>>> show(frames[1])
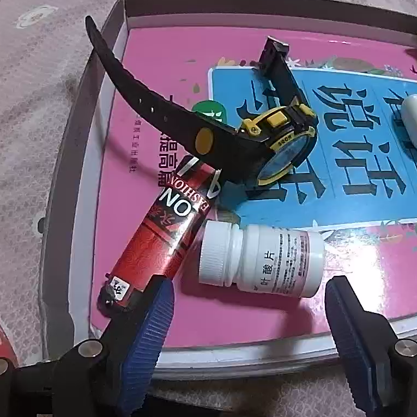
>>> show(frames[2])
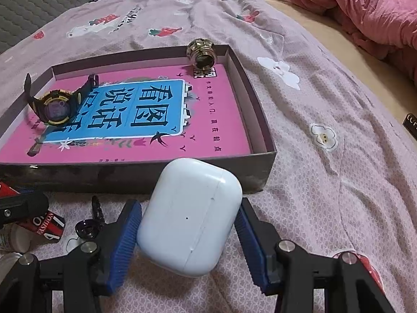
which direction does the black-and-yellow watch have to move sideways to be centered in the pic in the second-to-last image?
Left
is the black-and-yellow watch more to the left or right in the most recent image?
Left
